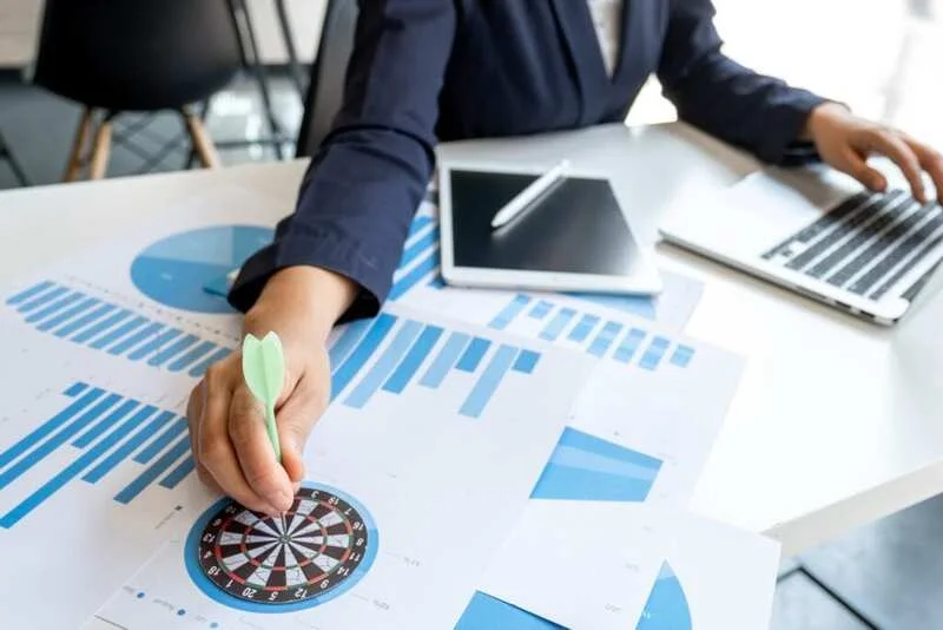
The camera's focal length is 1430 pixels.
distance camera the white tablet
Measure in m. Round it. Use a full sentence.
The range from the camera to the white tablet is 1.3 m.

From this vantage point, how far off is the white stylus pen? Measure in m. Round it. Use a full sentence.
The white stylus pen is at a depth of 1.4 m.

